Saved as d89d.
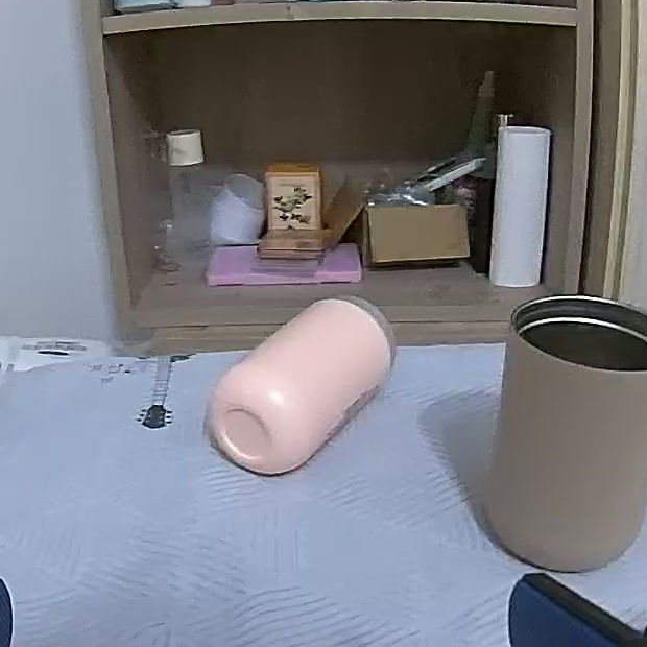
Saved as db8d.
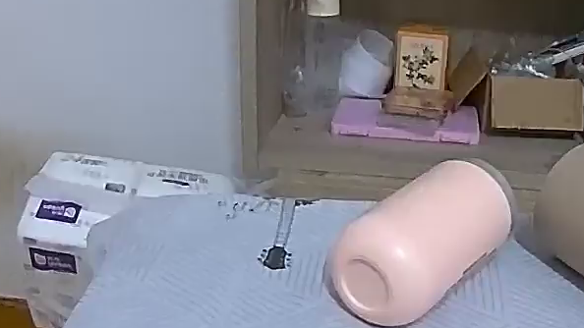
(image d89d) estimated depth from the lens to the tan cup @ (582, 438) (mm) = 283
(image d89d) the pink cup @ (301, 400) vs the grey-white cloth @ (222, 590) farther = pink cup
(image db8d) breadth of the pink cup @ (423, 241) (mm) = 58
